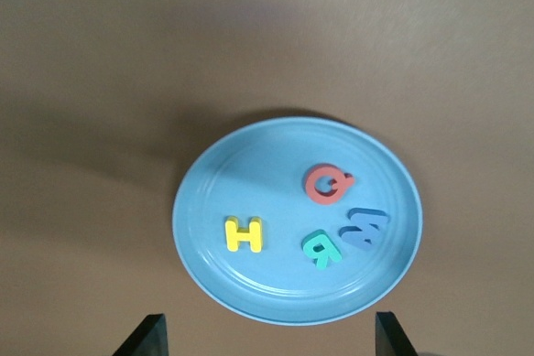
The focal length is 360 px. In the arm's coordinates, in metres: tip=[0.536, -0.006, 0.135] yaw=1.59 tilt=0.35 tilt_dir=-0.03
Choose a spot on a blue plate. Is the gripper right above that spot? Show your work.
Blue plate: pixel (249, 177)
Going straight down, the gripper lands at: (282, 186)
Offset right in the image ≈ -0.026 m
Offset up in the image ≈ 0.008 m
Image right, in the arm's axes = (cos(yaw), sin(yaw)) = (cos(1.59), sin(1.59)) = (-0.019, 1.000)
Image up, in the arm's axes = (-sin(yaw), cos(yaw)) = (-1.000, -0.019)
Move = offset right * image right + offset up * image up = -0.026 * (-0.019, 1.000) + 0.008 * (-1.000, -0.019) = (-0.008, -0.026) m
Target = tip + move = (0.536, -0.006) + (-0.008, -0.026) = (0.528, -0.032) m
Distance to move = sqrt((-0.008)^2 + (-0.026)^2) = 0.027 m
Lined up (within 0.02 m)? 0.027 >= 0.02, so no
